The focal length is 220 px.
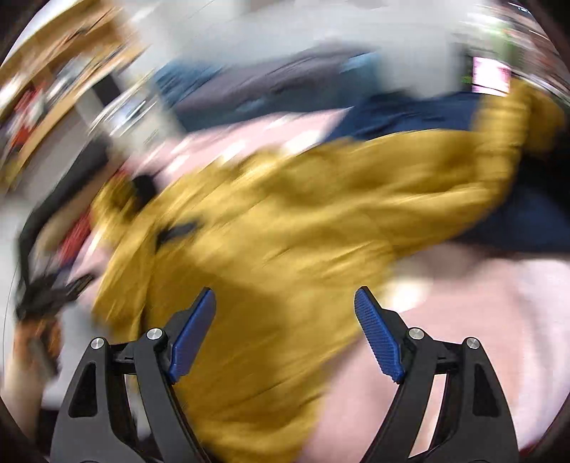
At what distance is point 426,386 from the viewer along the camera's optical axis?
0.04m

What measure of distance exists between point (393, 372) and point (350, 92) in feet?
3.52

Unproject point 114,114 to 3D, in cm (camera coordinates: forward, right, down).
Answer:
(93.3, -109.8, -74.5)

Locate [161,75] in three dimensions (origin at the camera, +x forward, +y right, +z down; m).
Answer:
(1.300, -1.066, -1.334)

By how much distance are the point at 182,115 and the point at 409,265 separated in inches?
73.71

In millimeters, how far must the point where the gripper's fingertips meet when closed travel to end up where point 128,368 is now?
98

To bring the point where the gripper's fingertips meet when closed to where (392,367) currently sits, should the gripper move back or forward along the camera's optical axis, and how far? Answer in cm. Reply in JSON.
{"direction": "back", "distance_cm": 6.7}

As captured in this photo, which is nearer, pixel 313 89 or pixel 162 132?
pixel 313 89

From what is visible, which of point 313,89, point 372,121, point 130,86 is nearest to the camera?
point 372,121

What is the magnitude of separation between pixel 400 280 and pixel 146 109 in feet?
5.16

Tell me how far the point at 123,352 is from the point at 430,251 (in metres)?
0.29

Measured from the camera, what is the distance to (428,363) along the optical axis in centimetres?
5.3

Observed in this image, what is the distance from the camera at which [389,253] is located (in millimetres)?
219

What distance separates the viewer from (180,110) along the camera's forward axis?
141.7cm

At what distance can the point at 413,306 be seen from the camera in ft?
0.63

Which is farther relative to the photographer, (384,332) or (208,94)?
(208,94)

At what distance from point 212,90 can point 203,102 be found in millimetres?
116

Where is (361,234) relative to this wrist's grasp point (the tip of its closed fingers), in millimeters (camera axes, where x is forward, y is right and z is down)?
(89, 78, -32)

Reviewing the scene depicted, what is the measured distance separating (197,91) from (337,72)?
1.27 metres

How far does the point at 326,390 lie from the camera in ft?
0.55

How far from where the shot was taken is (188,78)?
4.723 ft

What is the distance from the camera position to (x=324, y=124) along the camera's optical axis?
1.586 feet

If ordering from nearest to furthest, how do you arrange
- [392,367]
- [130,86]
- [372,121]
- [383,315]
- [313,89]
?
[392,367]
[383,315]
[372,121]
[313,89]
[130,86]

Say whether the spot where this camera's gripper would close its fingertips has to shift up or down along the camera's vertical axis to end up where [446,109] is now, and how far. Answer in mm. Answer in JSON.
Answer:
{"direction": "up", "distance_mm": 248}

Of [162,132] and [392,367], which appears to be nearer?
[392,367]

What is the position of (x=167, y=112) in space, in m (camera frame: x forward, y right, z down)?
(1.507, -1.026, -1.037)

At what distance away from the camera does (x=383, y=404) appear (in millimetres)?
140
